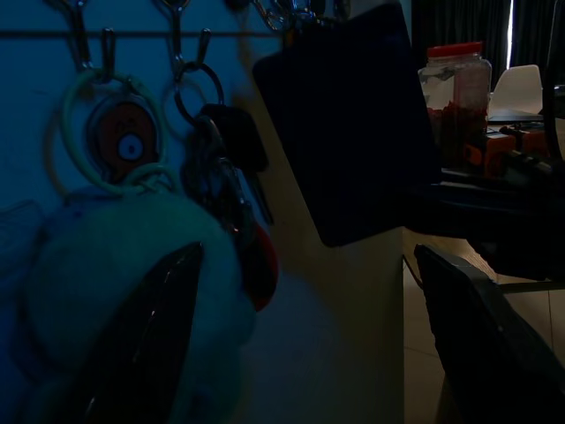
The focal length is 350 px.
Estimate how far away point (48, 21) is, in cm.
9.4
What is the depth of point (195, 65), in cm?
14.3
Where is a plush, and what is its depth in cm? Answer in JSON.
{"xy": [105, 282], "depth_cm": 9.0}
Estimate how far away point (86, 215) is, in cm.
9.6
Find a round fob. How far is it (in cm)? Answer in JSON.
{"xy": [124, 141], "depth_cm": 11.6}
